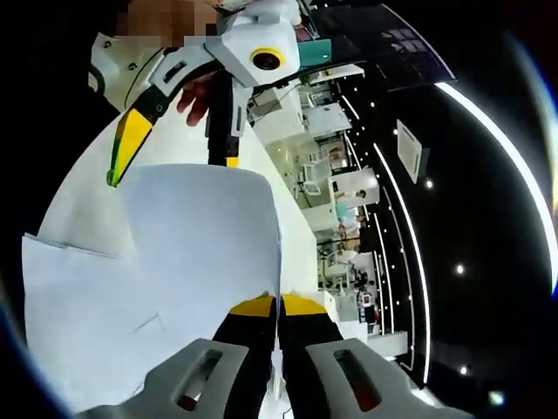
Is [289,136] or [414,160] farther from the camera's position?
[414,160]

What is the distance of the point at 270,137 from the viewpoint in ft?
6.823

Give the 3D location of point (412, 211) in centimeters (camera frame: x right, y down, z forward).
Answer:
(324.2, -0.9, 353.7)

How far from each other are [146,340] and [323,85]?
6311 millimetres

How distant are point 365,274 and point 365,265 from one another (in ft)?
0.922

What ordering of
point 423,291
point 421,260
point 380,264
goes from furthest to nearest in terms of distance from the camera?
1. point 380,264
2. point 421,260
3. point 423,291

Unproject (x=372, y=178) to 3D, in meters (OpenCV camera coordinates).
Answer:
(2.737, -0.965, 4.727)

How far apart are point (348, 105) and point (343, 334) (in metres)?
6.079

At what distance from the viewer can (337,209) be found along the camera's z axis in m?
4.238

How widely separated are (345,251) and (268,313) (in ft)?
14.480

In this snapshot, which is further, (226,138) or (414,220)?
(414,220)

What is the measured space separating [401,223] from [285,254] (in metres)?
5.154

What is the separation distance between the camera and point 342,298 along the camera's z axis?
2.781 meters

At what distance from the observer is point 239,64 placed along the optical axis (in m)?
0.118

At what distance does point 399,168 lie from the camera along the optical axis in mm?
3850

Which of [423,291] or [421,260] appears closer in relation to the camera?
[423,291]

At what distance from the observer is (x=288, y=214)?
781 millimetres

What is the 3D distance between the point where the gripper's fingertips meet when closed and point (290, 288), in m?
0.563

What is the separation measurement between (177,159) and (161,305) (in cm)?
23.5

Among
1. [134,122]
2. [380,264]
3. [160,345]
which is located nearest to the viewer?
[134,122]

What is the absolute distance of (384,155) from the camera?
425.1 centimetres

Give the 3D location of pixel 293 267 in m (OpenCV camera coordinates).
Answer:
(0.063, 0.222, 0.710)

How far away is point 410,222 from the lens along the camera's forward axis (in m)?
3.473

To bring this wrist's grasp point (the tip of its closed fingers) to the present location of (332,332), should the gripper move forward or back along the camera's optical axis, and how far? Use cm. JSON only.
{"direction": "back", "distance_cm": 6.5}

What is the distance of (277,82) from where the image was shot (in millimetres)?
714

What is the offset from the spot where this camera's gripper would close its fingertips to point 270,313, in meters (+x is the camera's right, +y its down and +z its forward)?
(-0.015, -0.005, -0.046)

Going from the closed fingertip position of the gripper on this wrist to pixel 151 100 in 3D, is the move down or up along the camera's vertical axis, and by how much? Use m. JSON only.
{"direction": "up", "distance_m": 0.131}
